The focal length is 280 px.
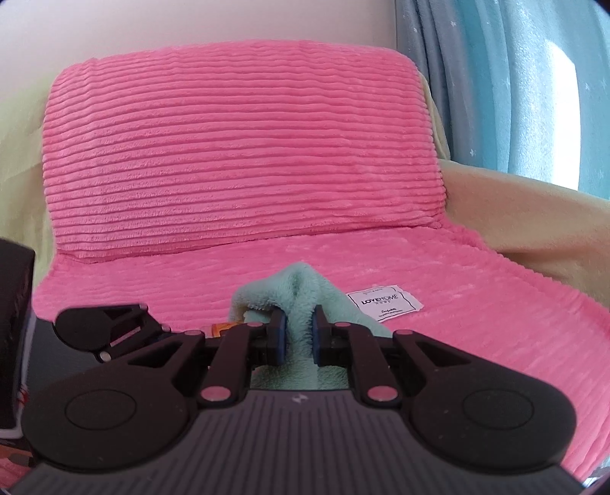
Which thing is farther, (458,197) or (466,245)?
(458,197)

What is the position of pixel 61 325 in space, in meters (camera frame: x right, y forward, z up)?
(-0.164, 0.142, -0.055)

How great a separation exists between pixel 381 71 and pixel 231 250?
52.9cm

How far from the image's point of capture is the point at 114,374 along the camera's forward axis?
5.3cm

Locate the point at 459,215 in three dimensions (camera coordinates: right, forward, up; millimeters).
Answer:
(383, 606, 71)

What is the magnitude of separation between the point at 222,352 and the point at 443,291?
35.1 centimetres

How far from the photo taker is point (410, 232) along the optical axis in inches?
22.73

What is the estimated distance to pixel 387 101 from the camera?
569 millimetres

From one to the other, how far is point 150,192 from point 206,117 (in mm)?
175

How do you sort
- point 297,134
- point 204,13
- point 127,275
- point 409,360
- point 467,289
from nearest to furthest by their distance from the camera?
1. point 409,360
2. point 467,289
3. point 127,275
4. point 297,134
5. point 204,13

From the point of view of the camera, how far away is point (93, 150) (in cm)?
43.1

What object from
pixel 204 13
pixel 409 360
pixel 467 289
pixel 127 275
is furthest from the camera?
pixel 204 13

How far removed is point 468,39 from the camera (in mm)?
534

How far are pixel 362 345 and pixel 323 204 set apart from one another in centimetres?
49.3

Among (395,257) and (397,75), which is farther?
(397,75)

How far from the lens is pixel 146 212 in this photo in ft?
1.588

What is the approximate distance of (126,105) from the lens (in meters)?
0.431

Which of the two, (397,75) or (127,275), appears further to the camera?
(397,75)

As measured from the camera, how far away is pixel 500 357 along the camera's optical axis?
22.0cm

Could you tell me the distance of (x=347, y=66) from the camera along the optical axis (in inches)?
21.46

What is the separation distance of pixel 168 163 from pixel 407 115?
0.527 meters

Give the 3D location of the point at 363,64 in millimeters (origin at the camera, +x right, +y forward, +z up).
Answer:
(150, 556, 420)

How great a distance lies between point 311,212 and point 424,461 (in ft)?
1.757
